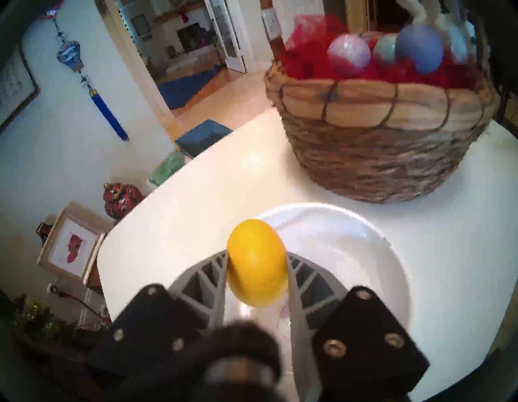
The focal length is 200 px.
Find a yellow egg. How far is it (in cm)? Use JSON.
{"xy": [256, 267], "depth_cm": 11.1}
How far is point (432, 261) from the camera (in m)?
0.154
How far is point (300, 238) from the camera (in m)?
0.173
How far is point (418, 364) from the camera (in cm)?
4.0
